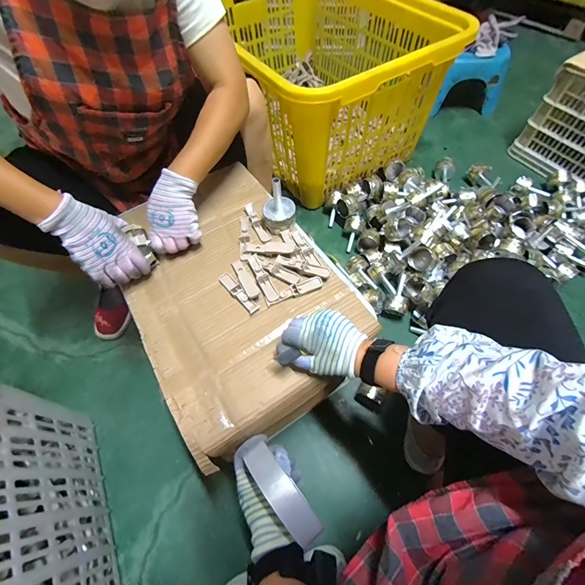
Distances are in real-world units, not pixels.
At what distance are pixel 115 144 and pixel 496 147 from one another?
4.271 ft

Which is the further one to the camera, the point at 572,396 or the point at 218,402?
the point at 218,402

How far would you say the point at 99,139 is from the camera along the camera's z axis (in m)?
0.546

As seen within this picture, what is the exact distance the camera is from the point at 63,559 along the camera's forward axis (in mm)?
447

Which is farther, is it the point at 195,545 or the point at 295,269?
the point at 195,545

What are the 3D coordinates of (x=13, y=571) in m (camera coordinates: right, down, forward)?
(-0.339, 0.338, 0.365)

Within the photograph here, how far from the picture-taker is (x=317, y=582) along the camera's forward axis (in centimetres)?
34.6

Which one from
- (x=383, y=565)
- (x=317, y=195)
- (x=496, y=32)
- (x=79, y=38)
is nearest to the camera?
(x=383, y=565)

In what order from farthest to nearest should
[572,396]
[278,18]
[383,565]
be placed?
[278,18] > [383,565] > [572,396]

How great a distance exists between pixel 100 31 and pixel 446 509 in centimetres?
77.9

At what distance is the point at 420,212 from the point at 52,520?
101.6 cm

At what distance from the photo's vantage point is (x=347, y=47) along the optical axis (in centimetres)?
118.4

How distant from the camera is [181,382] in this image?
0.450 metres

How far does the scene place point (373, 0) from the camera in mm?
1010

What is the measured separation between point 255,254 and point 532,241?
0.833 metres

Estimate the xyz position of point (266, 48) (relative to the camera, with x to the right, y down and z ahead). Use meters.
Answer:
(-0.112, -1.043, 1.284)

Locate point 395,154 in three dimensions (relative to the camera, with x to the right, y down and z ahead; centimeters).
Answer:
(35.7, -47.8, 104.5)

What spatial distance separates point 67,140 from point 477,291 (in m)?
0.721

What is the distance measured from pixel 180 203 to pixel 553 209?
107.2 centimetres

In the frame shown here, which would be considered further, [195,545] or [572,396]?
[195,545]

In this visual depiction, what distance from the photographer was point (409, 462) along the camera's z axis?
2.042 ft

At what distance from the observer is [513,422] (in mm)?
266

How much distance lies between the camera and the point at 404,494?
2.020ft
